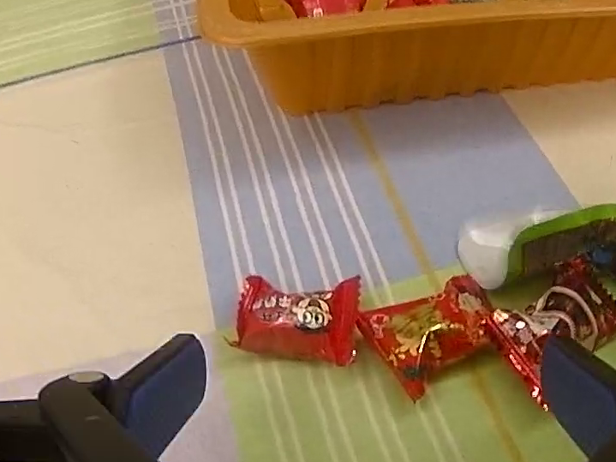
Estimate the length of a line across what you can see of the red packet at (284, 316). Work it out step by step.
Actual span ~ 3.7 cm
Opposite edges: (236, 313), (355, 321)
Span in pixels = sqrt((355 - 236)**2 + (321 - 313)**2) = 119 px
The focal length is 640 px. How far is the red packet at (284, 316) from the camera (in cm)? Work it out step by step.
Depth = focal length * actual span / span in pixels = 640 * 3.7 / 119 = 19.9 cm
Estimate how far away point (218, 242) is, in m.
0.23
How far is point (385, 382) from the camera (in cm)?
19.5
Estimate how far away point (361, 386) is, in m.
0.19
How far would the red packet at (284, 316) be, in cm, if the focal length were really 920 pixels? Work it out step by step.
Depth = focal length * actual span / span in pixels = 920 * 3.7 / 119 = 28.6 cm
